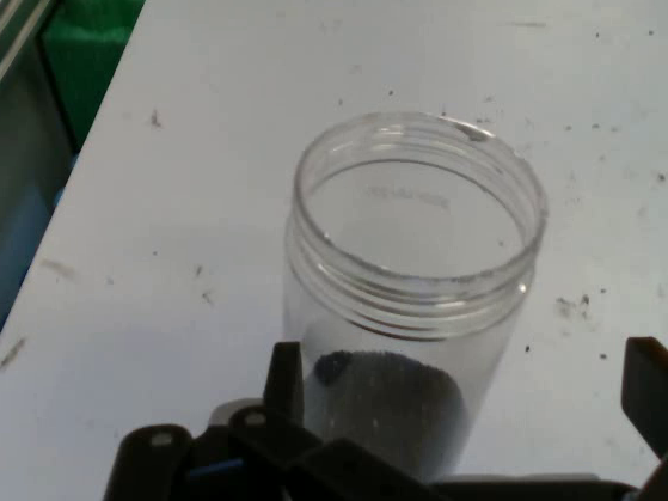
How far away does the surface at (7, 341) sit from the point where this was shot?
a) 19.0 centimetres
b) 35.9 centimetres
b
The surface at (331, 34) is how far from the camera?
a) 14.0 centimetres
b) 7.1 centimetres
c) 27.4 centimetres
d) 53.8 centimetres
d
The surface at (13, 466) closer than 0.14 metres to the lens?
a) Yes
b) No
b
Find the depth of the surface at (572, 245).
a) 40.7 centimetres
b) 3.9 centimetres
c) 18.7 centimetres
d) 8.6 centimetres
a
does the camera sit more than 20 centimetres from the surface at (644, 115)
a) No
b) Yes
b
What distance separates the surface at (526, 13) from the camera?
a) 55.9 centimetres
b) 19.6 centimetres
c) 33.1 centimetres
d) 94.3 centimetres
a
